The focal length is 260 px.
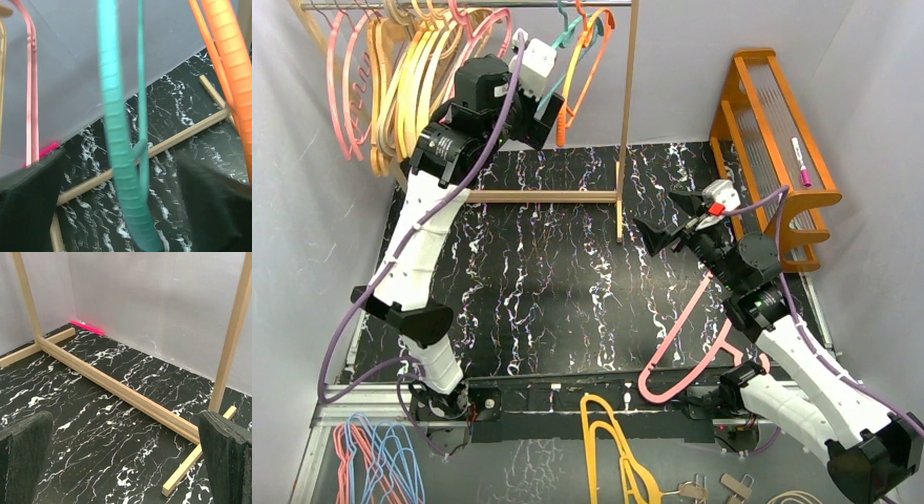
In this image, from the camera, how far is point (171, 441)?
0.540 metres

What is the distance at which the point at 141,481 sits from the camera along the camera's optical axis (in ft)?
1.537

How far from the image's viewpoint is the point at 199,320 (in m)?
0.665

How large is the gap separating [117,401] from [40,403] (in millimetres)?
188

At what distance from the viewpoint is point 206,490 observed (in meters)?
0.450

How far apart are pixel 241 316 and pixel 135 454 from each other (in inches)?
12.93

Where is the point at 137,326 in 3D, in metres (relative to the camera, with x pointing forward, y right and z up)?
(0.816, 0.038, 0.162)

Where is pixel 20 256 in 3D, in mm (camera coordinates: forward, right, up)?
(683, -272, 313)

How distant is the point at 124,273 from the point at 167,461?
54.6 centimetres

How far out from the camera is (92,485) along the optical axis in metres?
0.465

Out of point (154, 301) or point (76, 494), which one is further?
point (154, 301)

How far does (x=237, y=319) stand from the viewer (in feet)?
1.090

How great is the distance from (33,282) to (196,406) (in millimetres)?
630

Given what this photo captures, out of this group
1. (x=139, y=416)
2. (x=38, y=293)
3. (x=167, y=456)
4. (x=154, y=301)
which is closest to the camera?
(x=167, y=456)

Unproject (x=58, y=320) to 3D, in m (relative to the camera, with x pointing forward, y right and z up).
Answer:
(0.957, -0.247, 0.209)

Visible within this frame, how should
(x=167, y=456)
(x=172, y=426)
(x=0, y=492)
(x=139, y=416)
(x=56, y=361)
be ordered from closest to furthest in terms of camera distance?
(x=0, y=492)
(x=167, y=456)
(x=172, y=426)
(x=139, y=416)
(x=56, y=361)

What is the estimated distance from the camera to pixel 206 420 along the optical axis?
13.4 cm

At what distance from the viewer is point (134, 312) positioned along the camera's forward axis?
80.2cm

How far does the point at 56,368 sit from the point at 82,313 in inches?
11.92

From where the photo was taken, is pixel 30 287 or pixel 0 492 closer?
pixel 0 492

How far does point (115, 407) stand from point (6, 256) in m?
0.526

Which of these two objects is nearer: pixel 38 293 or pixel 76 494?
pixel 76 494

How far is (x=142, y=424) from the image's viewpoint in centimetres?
57.9
